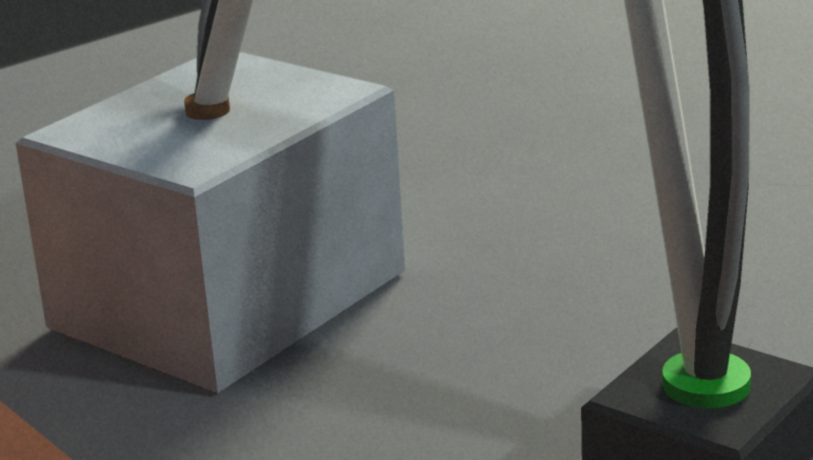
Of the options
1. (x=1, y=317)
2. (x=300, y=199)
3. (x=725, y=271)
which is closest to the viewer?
(x=725, y=271)

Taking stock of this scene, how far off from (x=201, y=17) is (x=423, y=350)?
0.495 feet

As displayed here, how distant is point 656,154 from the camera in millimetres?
558

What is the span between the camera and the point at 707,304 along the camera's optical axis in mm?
551

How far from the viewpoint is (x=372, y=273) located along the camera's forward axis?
68.9cm

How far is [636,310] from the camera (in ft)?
2.201

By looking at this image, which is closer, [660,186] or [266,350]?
[660,186]

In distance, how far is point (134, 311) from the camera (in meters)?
0.642

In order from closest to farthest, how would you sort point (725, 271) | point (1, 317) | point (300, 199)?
point (725, 271) < point (300, 199) < point (1, 317)

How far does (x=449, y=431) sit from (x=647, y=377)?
0.243ft

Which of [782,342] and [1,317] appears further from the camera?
[1,317]

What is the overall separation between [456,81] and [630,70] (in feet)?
0.285

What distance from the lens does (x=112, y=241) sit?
2.079ft

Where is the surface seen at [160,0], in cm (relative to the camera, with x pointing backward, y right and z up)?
(-383.3, -52.9, 49.4)

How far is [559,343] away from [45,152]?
0.198m

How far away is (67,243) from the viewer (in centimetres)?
65.1

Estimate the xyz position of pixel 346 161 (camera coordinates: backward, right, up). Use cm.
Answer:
(-65.9, -2.2, 2.5)

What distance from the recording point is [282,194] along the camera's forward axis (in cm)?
63.3

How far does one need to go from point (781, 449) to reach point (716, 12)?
0.448 feet

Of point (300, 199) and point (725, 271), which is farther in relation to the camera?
point (300, 199)

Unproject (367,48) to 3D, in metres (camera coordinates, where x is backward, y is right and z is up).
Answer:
(-0.939, -0.020, 0.096)

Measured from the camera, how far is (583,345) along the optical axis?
0.650m

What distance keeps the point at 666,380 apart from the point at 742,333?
10.2 centimetres
